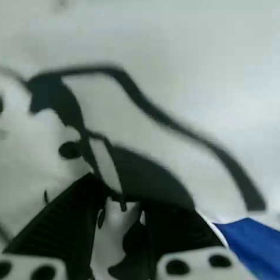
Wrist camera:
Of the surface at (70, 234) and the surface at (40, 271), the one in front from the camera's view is the surface at (40, 271).
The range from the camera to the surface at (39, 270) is 7.7 cm.
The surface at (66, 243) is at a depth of 9.4 cm.
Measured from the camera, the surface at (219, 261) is 8.4 cm away.
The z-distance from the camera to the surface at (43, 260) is 8.0 cm.
